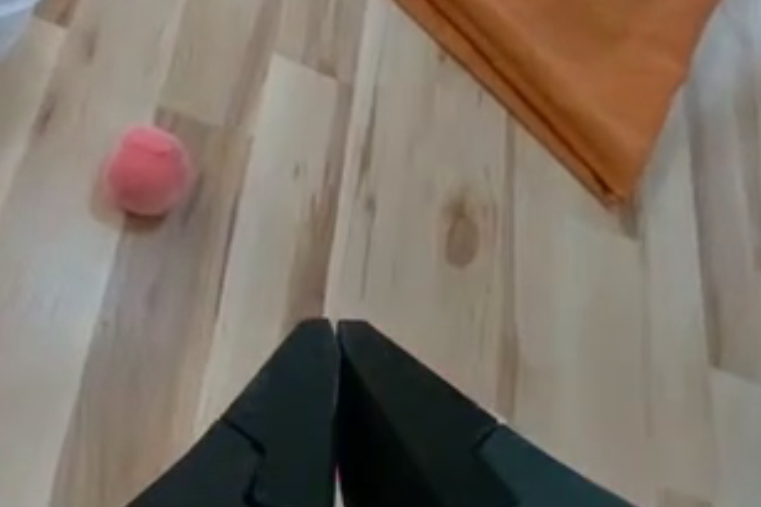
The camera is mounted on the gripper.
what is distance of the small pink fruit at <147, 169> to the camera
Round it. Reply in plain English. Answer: The camera sees the small pink fruit at <147, 169> at a depth of 12 inches.
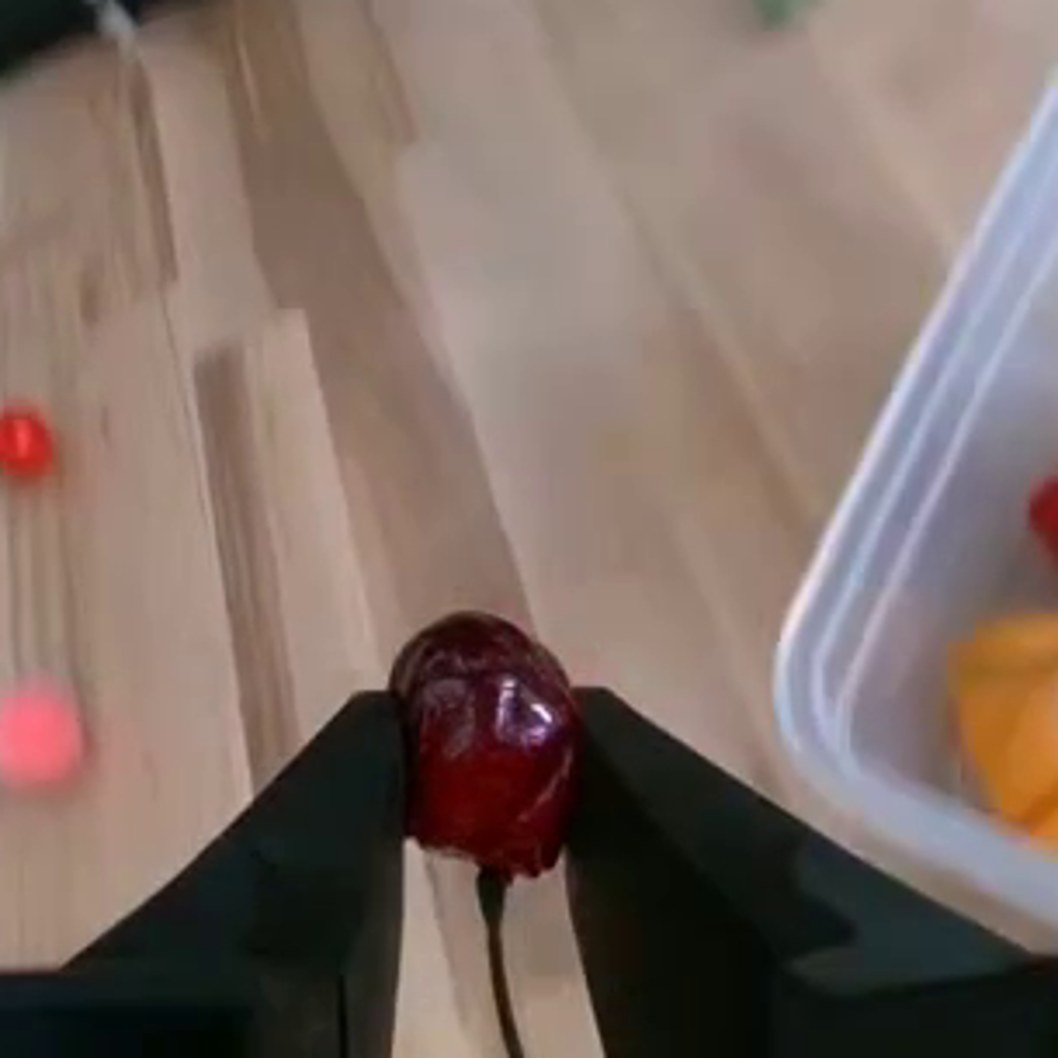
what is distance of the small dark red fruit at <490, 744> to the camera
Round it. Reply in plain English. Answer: The camera sees the small dark red fruit at <490, 744> at a depth of 4 inches.
